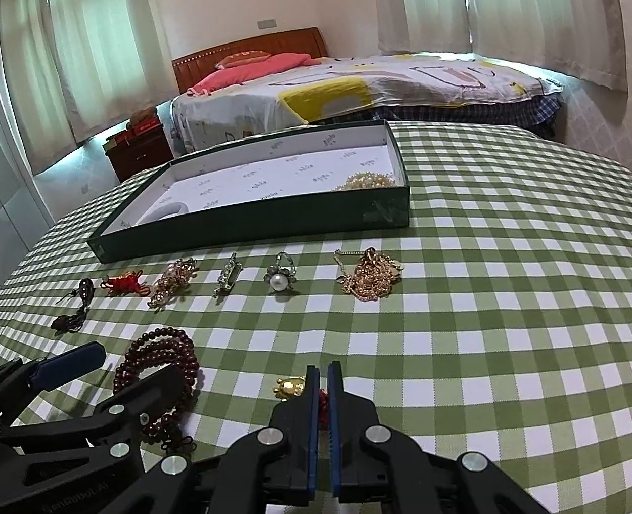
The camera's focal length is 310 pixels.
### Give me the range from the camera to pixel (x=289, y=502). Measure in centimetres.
Depth: 6 centimetres.

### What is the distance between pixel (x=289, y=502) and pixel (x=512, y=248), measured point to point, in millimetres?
Roughly 212 millimetres in a straight line.

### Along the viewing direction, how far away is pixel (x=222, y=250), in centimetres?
Around 26 centimetres.

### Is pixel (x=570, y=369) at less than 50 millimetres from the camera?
no

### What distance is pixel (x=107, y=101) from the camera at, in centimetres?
178 centimetres or so.

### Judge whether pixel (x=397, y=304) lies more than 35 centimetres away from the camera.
no

